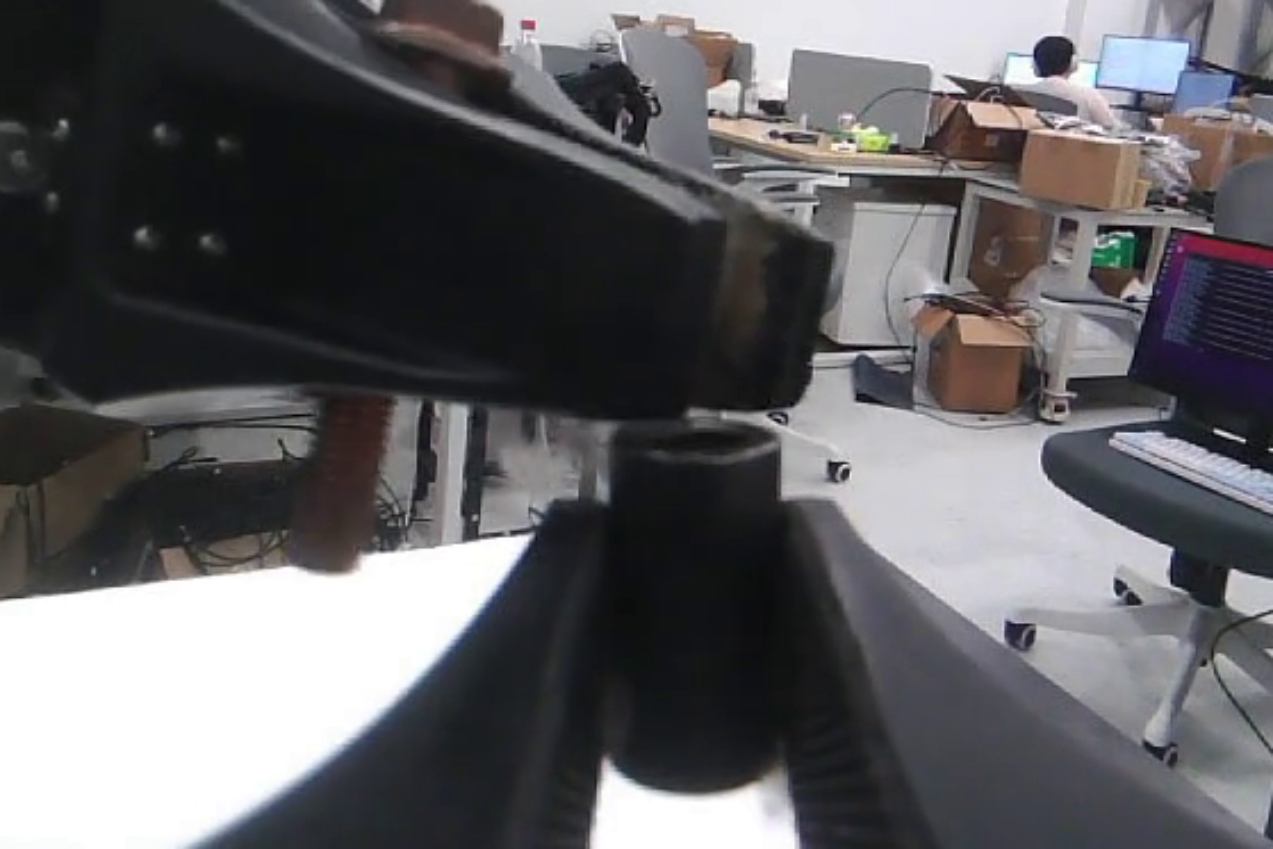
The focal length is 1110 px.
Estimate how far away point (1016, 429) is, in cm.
329.8
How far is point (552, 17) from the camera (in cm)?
457.9
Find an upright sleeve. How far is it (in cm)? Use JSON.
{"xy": [691, 611], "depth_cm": 10.5}
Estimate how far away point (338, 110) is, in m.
0.123
